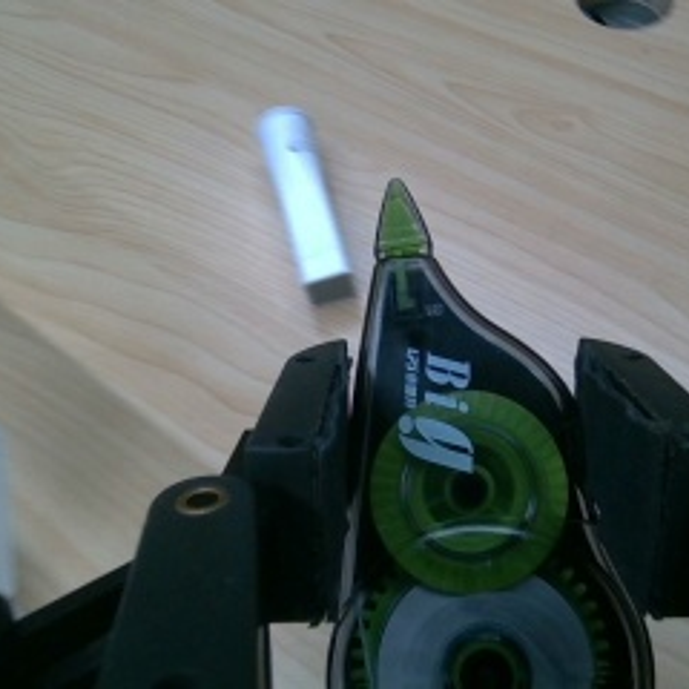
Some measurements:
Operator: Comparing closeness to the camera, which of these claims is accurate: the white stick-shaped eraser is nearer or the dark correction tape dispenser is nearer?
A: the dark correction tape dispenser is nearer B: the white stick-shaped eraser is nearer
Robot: A
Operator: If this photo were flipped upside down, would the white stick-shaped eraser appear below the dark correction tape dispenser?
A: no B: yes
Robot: B
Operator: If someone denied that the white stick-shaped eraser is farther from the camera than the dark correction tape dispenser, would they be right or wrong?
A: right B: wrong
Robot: B
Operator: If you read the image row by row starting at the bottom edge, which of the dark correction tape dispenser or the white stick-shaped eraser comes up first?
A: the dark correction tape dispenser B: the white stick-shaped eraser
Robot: A
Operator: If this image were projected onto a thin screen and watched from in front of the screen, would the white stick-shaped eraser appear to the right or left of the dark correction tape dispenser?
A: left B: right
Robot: A
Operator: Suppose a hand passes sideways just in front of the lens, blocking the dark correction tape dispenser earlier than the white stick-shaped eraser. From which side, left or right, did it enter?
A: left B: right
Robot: B
